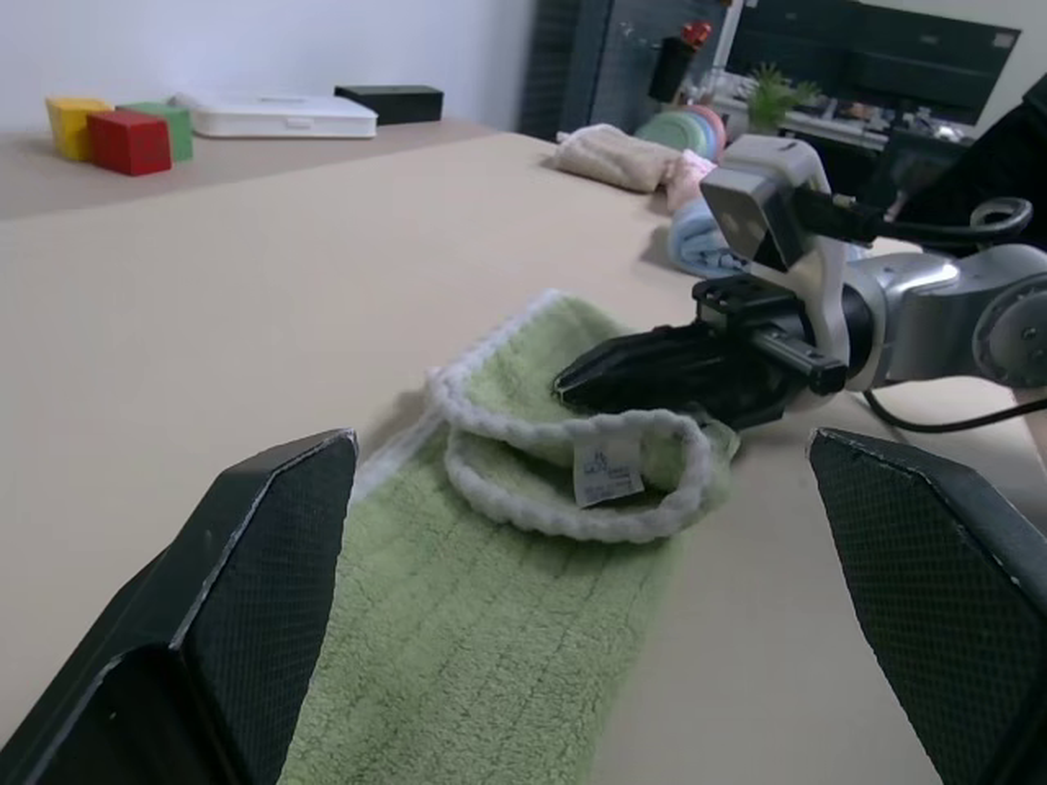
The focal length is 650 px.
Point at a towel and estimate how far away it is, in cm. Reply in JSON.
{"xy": [601, 154], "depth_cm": 73.3}
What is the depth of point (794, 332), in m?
0.26
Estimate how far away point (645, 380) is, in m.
0.26
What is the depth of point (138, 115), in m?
0.49
